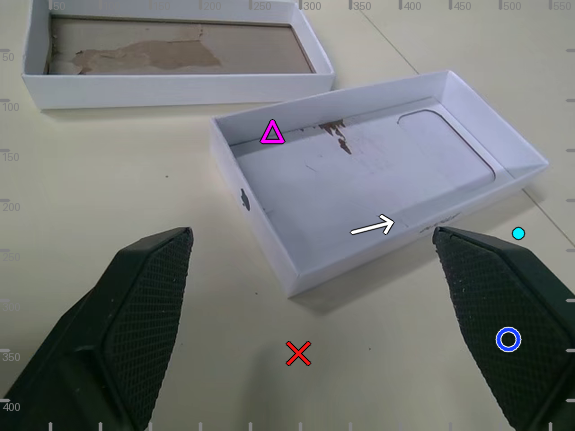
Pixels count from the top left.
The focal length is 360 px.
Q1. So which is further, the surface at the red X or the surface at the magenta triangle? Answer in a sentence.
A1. Of the surface at the red X and the surface at the magenta triangle, the camera is farther from the surface at the magenta triangle.

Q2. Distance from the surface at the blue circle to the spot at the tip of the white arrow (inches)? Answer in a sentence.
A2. The surface at the blue circle lies at a distance from the spot at the tip of the white arrow of about 5.1 inches.

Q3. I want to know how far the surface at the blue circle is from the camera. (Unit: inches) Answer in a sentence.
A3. Measured from the camera, the surface at the blue circle is 2.8 inches away.

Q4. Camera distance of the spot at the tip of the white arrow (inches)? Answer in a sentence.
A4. The camera depth at the spot at the tip of the white arrow is 7.7 inches.

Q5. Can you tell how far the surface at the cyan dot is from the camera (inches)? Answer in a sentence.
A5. The z-distance from the camera to the surface at the cyan dot is 8.5 inches.

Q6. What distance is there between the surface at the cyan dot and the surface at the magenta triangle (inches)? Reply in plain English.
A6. Straight-line distance, the surface at the cyan dot to the surface at the magenta triangle: 6.5 inches.

